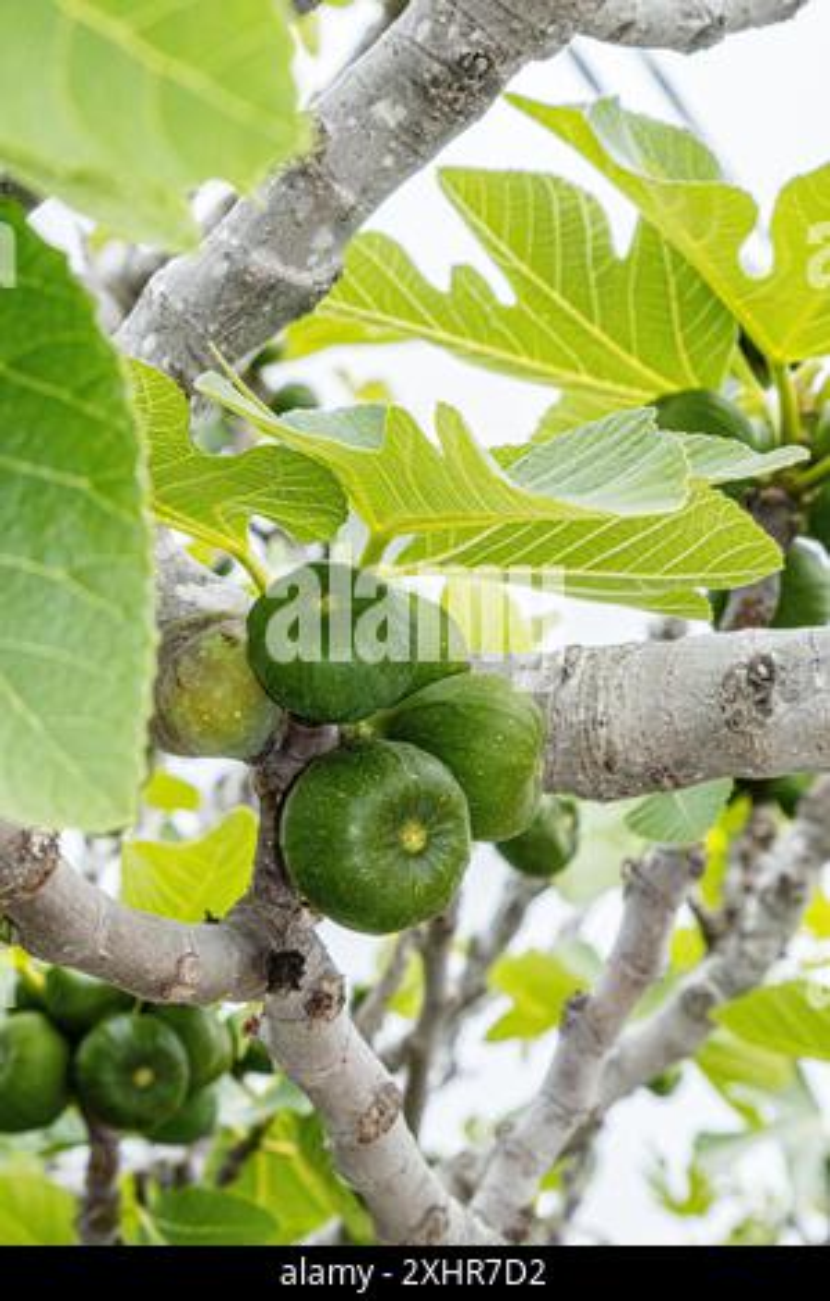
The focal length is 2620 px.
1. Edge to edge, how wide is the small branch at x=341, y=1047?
0.023 m
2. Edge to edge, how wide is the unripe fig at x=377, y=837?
0.045 m
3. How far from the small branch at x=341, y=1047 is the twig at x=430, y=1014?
0.322 m
